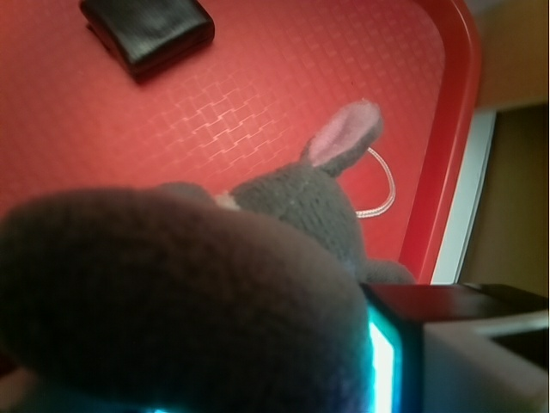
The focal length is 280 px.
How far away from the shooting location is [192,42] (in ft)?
0.453

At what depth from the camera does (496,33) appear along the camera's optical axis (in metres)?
0.159

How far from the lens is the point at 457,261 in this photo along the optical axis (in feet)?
0.671

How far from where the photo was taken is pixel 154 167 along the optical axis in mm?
153

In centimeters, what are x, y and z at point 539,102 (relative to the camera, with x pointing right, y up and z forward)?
(15.2, 5.9, 13.6)

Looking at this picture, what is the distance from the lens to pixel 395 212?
0.184 meters

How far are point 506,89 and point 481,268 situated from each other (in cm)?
12.5

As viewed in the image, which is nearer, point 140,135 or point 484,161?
point 140,135

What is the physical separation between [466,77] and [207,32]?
0.522 feet

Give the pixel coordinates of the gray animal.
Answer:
[301, 206]

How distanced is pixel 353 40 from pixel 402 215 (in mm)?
114

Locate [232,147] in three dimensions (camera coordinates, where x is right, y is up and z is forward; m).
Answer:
(-0.016, 0.035, 0.159)

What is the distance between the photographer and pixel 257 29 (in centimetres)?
15.4

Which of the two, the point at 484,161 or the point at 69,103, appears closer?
the point at 69,103

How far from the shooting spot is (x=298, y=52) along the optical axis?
0.160m

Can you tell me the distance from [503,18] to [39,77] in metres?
0.274

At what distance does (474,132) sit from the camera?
0.638 feet
